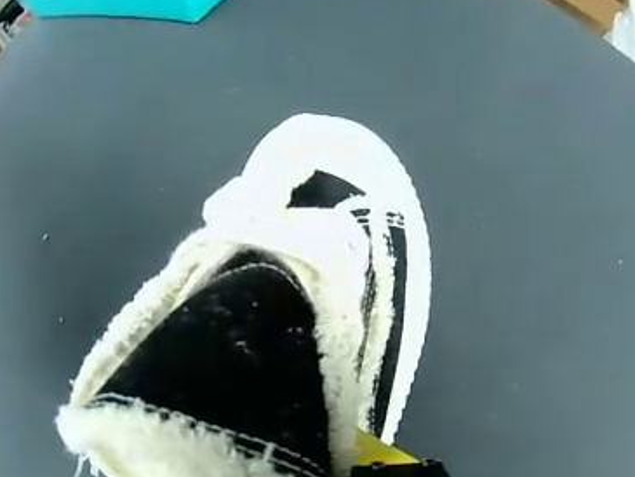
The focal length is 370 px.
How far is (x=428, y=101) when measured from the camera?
246 mm

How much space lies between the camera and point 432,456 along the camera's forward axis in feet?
0.579

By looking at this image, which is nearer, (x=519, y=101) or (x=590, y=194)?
(x=590, y=194)

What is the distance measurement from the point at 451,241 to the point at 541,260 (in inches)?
2.59

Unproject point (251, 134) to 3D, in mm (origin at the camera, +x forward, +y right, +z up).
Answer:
(244, -45, 72)

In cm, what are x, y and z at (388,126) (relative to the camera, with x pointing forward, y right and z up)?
(24.0, 4.8, 7.8)

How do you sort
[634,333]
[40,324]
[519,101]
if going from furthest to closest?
[519,101], [40,324], [634,333]

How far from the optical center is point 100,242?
0.747ft

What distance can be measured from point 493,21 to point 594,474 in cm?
38.8

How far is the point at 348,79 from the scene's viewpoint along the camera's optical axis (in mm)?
255

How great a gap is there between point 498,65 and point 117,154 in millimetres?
314

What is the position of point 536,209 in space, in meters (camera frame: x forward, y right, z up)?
(0.217, 0.148, 0.024)

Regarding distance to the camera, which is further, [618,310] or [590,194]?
[590,194]

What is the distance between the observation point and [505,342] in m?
0.194

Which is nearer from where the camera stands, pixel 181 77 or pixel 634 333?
pixel 634 333

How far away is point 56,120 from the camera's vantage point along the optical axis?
27.0 centimetres

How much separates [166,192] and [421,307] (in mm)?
182

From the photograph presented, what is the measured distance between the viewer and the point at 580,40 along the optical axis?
27.2cm

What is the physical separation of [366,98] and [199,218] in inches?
5.59

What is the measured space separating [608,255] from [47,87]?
1.748 ft

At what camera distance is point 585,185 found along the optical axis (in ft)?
0.727

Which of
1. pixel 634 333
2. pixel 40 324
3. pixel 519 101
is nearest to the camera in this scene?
pixel 634 333

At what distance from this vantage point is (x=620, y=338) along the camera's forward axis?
18.7 cm
